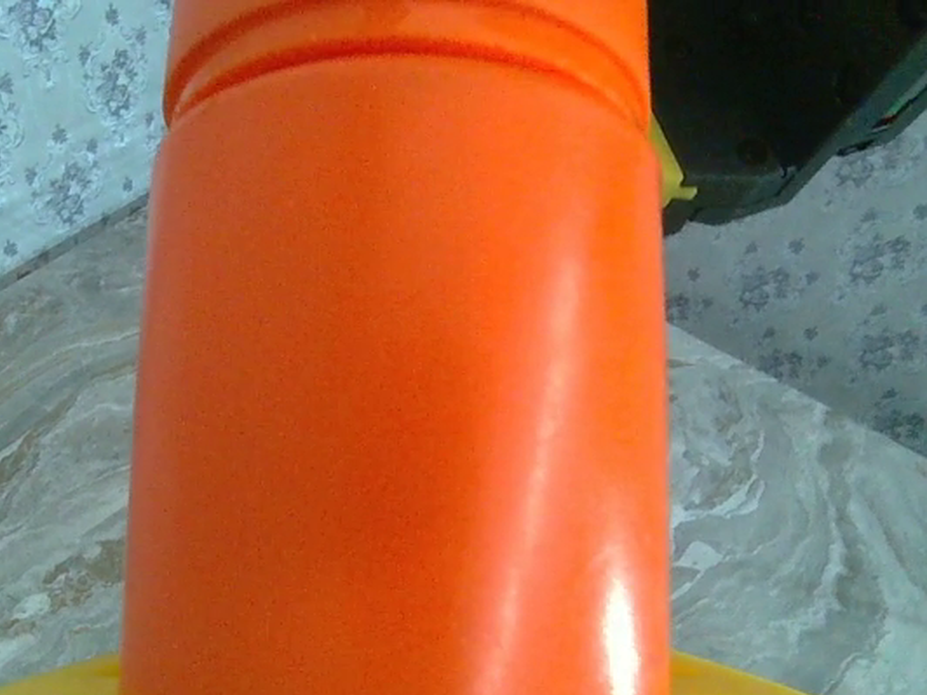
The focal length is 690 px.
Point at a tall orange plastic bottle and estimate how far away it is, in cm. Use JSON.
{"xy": [398, 579], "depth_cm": 5.1}
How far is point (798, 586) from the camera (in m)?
0.45
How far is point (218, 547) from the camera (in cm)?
5.4
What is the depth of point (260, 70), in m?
0.06
